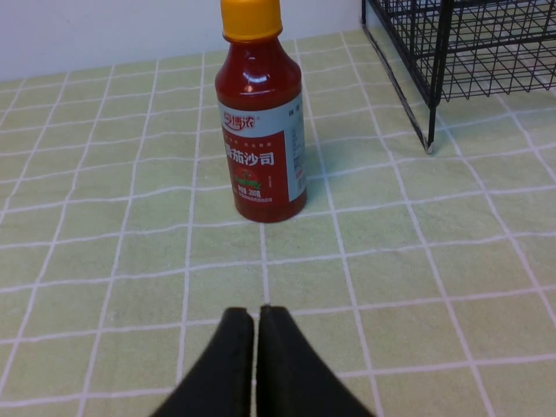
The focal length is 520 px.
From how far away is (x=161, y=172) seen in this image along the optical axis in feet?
1.321

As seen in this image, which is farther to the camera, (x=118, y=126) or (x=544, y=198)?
(x=118, y=126)

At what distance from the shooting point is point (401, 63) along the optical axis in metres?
0.496

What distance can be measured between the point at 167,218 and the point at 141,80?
0.224 m

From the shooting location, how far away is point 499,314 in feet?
0.926

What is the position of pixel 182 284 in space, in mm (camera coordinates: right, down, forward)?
(-58, 46, 314)

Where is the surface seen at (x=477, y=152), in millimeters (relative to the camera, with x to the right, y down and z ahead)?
(143, -40, 388)

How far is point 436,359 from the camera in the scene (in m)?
0.265

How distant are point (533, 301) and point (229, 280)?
166mm

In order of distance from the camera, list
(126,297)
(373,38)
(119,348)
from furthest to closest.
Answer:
(373,38) > (126,297) > (119,348)

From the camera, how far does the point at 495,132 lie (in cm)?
40.4

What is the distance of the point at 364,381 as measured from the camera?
25.8 centimetres

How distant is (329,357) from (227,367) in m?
0.192

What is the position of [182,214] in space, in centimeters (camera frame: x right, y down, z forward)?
(-6.7, 0.4, 36.3)

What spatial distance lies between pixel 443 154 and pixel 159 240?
0.212m

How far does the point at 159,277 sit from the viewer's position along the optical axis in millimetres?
320

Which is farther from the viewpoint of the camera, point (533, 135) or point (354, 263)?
point (533, 135)

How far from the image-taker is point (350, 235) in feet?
1.097

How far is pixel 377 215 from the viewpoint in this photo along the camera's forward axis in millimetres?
346

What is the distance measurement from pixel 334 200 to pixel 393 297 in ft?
0.294

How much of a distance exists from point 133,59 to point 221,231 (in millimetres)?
302

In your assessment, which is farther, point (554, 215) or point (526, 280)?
point (554, 215)

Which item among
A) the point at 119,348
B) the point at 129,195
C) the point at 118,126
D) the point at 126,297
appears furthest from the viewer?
the point at 118,126
